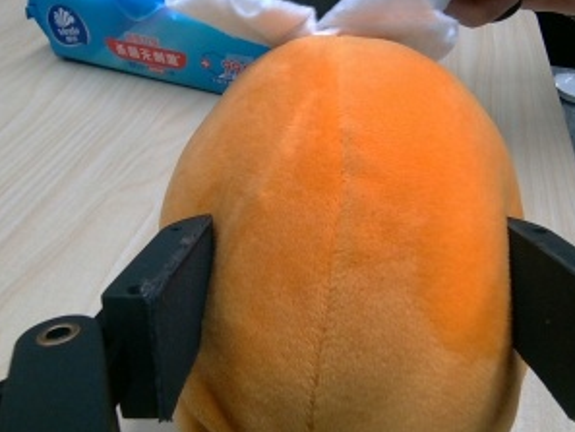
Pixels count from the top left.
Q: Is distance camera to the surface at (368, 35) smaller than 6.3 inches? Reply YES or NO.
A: YES
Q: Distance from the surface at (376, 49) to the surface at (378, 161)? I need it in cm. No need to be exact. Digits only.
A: 3
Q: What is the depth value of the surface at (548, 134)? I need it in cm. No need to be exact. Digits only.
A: 26
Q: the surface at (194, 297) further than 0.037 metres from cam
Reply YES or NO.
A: YES
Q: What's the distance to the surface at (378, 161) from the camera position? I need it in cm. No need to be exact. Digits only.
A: 7
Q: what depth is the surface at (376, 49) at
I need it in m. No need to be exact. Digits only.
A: 0.09
